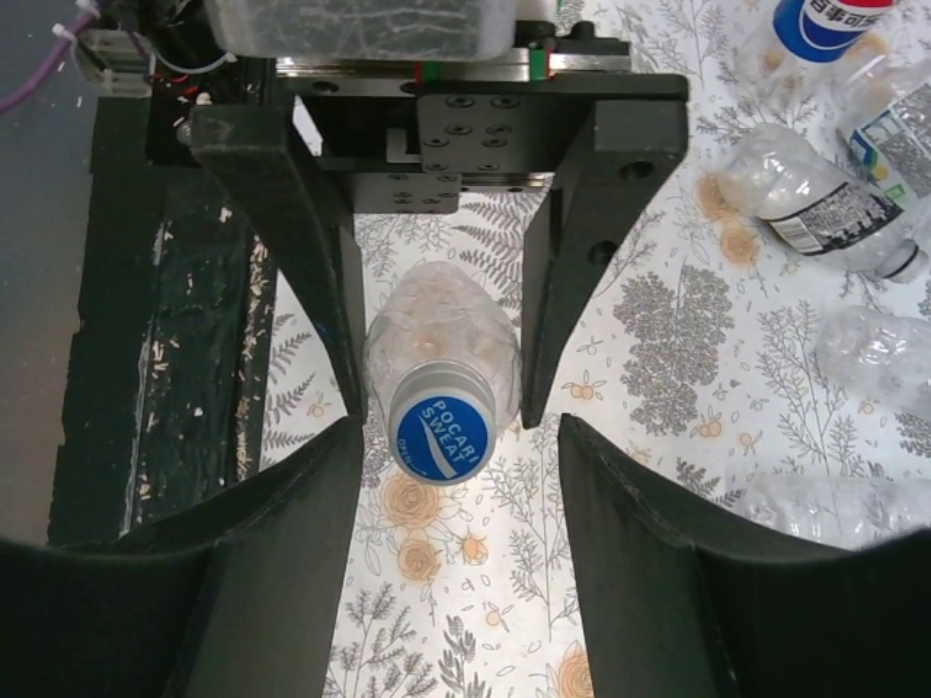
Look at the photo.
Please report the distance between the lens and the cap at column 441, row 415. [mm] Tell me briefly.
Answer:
I'd say 153 mm.
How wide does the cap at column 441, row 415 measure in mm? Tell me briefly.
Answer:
That'd be about 29 mm.
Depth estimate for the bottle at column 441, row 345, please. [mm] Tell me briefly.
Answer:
About 185 mm from the camera.
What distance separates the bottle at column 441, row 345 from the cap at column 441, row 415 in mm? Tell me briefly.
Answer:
Best guess: 38 mm.
